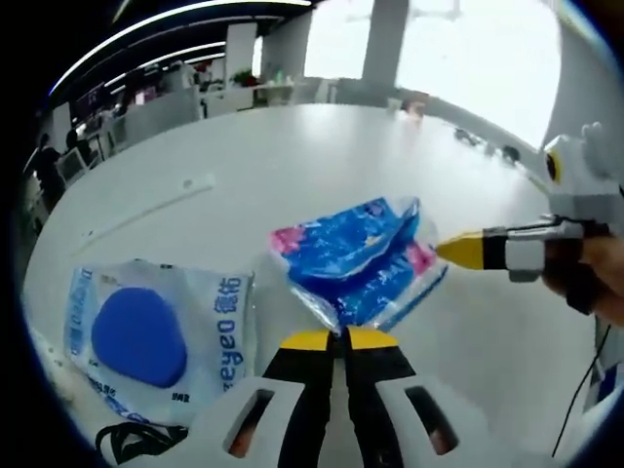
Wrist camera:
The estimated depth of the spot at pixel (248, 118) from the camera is 21 inches.
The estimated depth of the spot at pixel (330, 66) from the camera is 97 inches.
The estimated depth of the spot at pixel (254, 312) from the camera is 5 inches.
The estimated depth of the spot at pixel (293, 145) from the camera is 14 inches.
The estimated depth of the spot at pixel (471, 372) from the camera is 4 inches.
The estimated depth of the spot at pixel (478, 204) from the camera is 11 inches.
